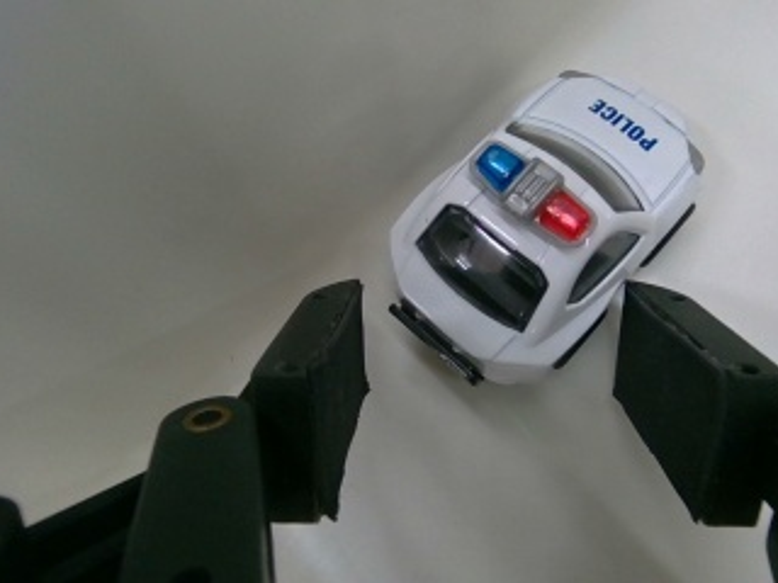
Operator: Please check if the small white toy police car's width goes beyond 8.4 cm. Yes or no?
Robot: No
Operator: Could you tell me how long the small white toy police car is in the real world? Round it.
Robot: Around 6 cm
Operator: The small white toy police car is how far from the camera? Round it.
Robot: Around 8 cm
